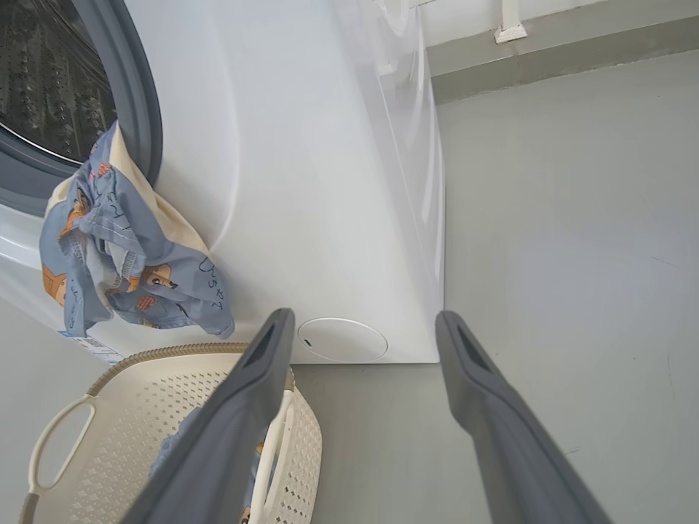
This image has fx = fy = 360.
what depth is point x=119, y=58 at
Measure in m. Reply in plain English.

That's 0.222 m.

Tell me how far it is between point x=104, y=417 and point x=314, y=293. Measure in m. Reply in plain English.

About 0.317 m.

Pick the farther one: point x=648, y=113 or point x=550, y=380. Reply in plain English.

point x=648, y=113

